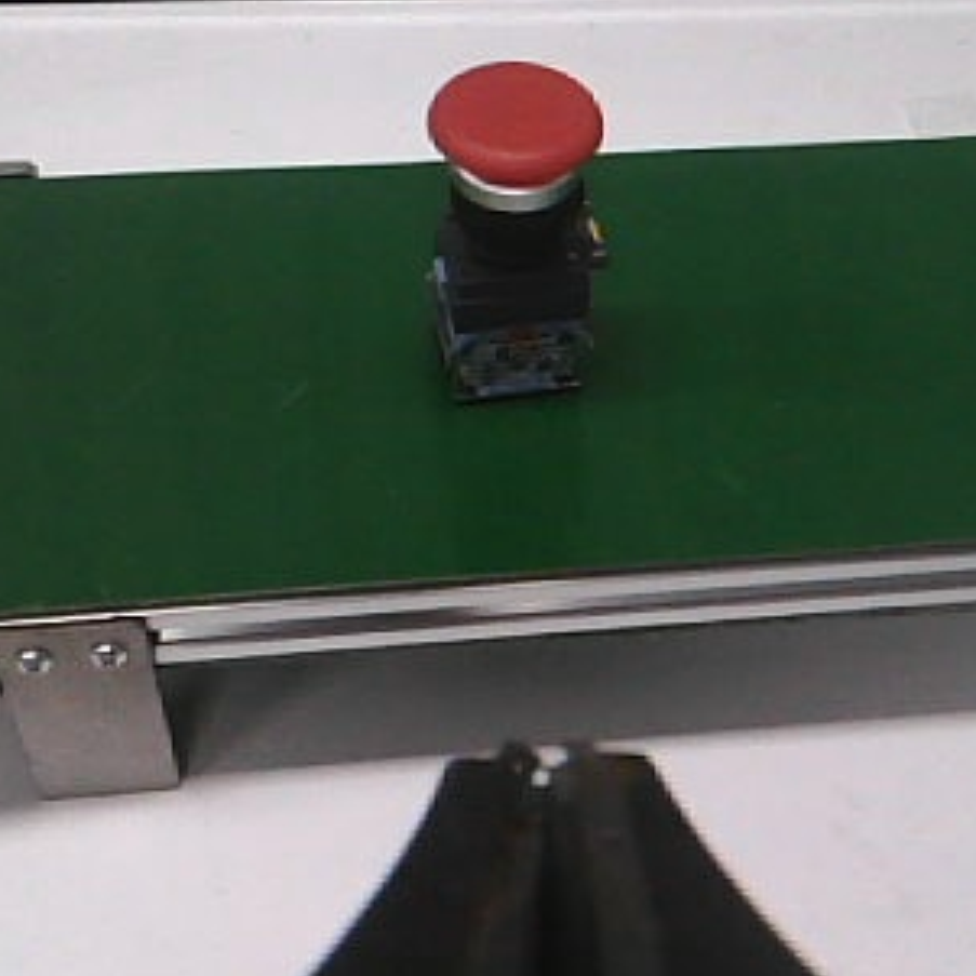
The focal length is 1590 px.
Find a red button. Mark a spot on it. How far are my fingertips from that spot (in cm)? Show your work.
Where the fingertips would meet: pixel (538, 956), depth ≈ 11.6 cm
Red button: pixel (517, 121), depth ≈ 34.8 cm
Ahead = object depth − fingertip depth = 34.8 − 11.6 = 23.2 cm
Right of the fingertips ≈ -0.5 cm
Down from the fingertips ≈ -11.6 cm
Total distance = √(ahead² + right² + down²) = √(23.2² + (-0.5)² + (-11.6)²) = 25.9 cm
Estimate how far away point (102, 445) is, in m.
0.38
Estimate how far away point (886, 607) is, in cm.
38.3
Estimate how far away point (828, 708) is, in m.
0.43
